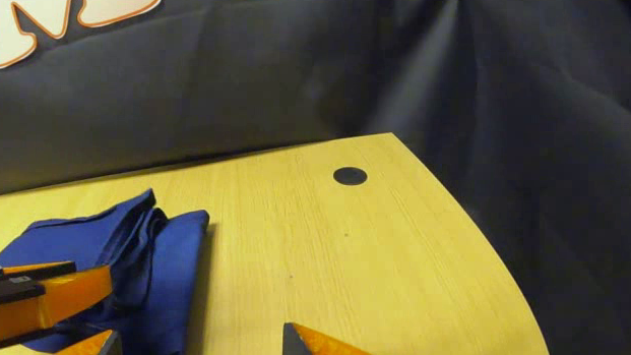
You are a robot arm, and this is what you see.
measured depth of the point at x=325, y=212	473 mm
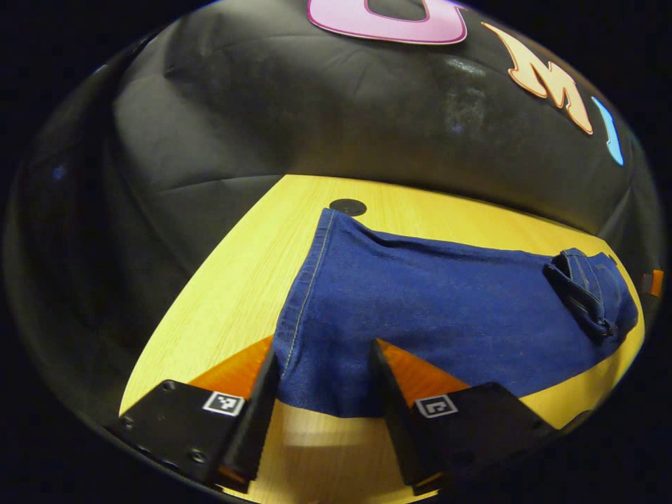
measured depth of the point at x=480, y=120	264 mm
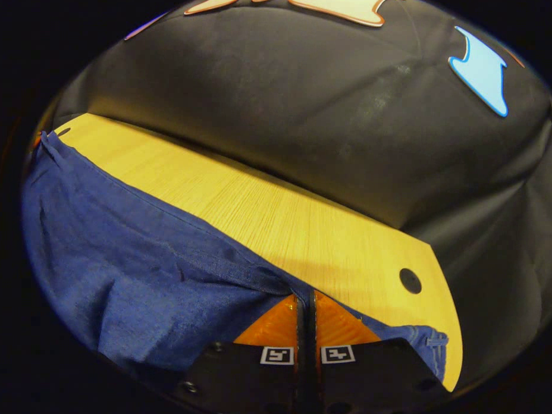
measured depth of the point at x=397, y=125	197 mm
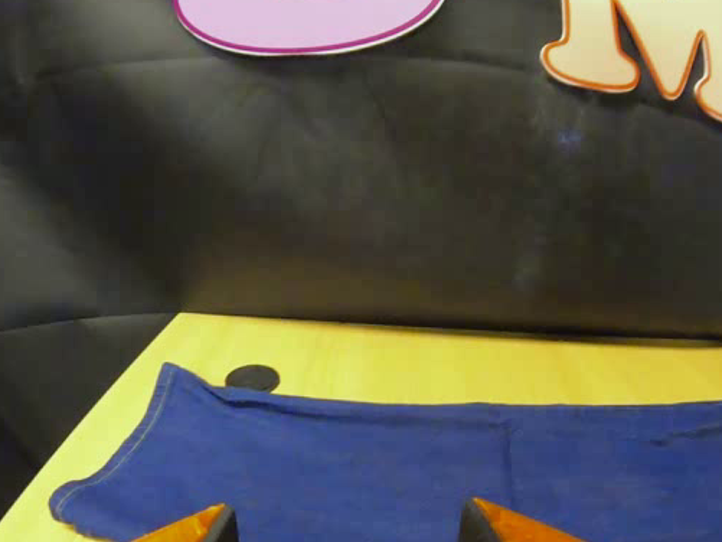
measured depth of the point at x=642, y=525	238 mm
